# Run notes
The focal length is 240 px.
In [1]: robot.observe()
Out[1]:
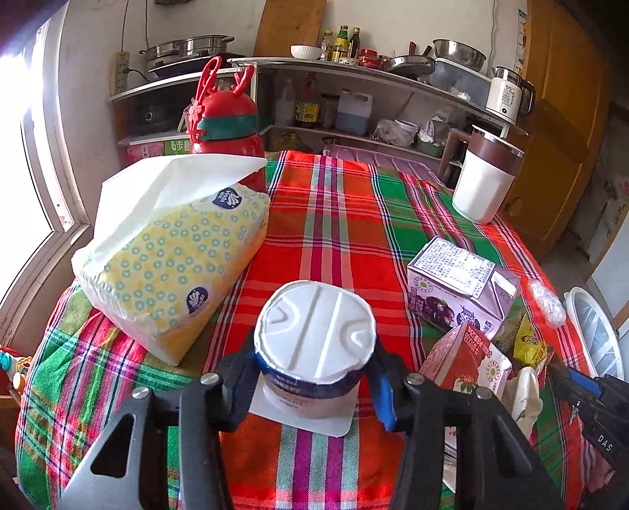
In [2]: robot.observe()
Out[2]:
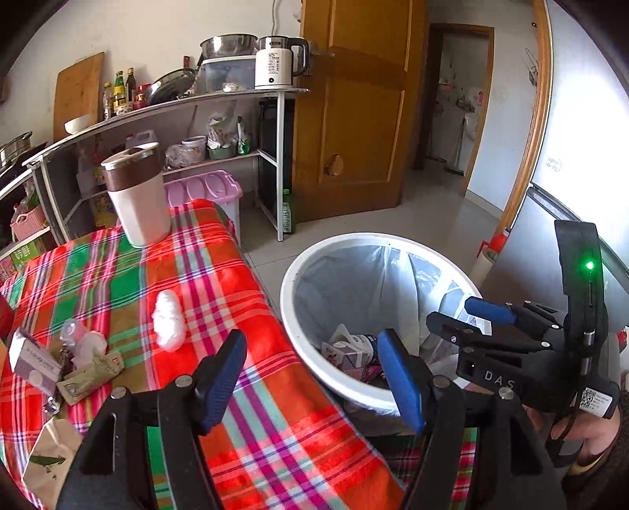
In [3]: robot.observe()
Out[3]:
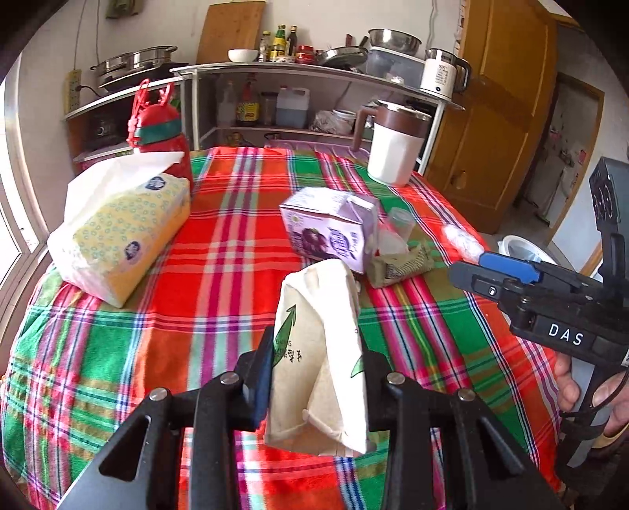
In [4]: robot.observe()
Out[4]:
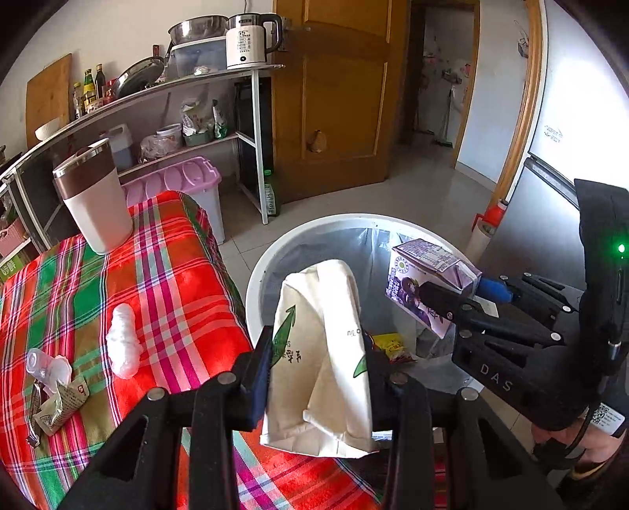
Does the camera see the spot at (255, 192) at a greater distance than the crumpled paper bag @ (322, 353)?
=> Yes
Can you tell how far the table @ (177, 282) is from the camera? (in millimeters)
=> 207 mm
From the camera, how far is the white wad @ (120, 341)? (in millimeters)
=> 130 mm
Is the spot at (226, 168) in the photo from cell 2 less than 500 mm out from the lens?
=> No
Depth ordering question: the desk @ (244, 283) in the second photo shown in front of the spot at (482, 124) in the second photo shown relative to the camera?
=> Yes
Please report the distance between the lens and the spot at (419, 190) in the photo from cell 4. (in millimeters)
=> 1502 mm
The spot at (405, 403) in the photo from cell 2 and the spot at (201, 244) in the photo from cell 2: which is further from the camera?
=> The spot at (201, 244) in the photo from cell 2
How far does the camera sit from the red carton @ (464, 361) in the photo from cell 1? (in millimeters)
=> 106 mm
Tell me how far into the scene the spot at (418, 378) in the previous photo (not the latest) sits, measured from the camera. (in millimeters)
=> 145 mm
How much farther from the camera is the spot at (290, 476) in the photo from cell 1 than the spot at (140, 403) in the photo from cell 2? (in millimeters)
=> 32 mm
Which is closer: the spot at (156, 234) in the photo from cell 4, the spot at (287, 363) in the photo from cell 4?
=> The spot at (287, 363) in the photo from cell 4
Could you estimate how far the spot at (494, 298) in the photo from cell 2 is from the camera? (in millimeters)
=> 593 mm
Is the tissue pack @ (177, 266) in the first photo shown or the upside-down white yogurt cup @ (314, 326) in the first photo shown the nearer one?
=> The upside-down white yogurt cup
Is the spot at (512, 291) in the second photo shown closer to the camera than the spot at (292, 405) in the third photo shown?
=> No
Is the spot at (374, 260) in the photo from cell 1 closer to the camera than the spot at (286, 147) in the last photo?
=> Yes
